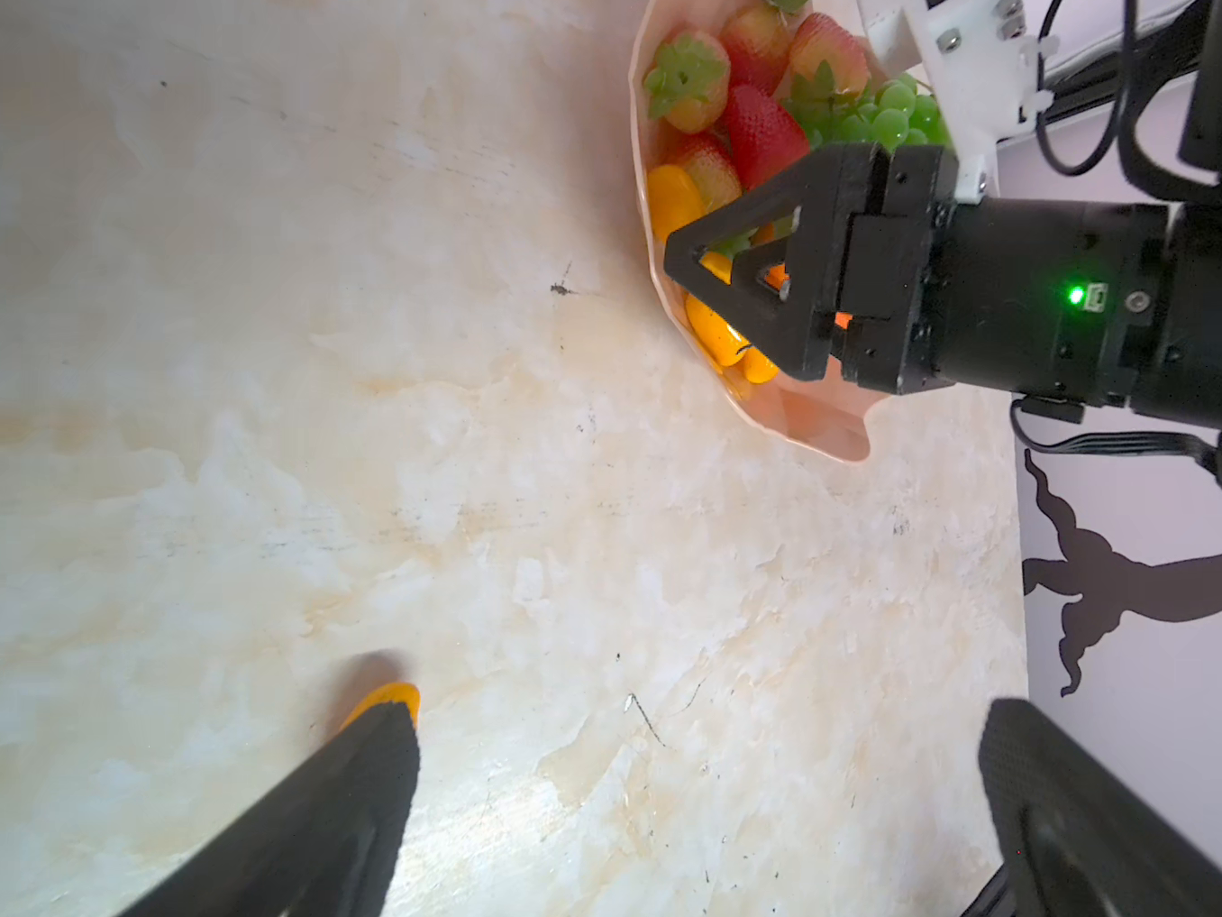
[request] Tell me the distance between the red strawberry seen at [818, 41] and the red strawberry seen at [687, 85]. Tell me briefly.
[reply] Just about 8.1 cm.
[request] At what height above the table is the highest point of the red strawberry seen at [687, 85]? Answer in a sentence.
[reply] It reaches 6.2 cm.
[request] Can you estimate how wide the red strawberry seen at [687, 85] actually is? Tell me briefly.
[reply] 3.3 cm, roughly.
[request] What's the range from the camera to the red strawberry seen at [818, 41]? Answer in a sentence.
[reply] The red strawberry seen at [818, 41] sits about 29.2 cm away.
